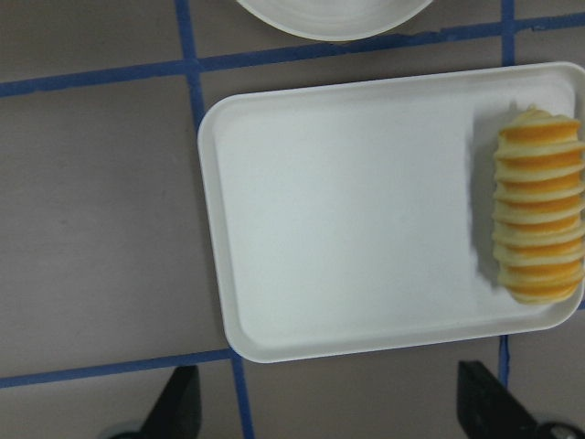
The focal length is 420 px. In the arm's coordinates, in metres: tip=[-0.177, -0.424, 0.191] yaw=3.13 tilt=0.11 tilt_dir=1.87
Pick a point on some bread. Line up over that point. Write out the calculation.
Bread: pixel (539, 228)
Going straight down, the gripper lands at: (301, 244)
Gap right in the image: about 0.178 m
Gap up in the image: about 0.018 m
Image right, in the arm's axes = (cos(yaw), sin(yaw)) = (cos(3.13), sin(3.13)) = (-1.000, 0.012)
Image up, in the arm's axes = (-sin(yaw), cos(yaw)) = (-0.012, -1.000)
Move = gap right * image right + gap up * image up = 0.178 * (-1.000, 0.012) + 0.018 * (-0.012, -1.000) = (-0.178, -0.016) m
New position = tip + move = (-0.177, -0.424) + (-0.178, -0.016) = (-0.355, -0.440) m
Distance to move = sqrt((-0.178)^2 + (-0.016)^2) = 0.179 m
Lined up before the move (within 0.02 m)? 0.179 >= 0.02, so no
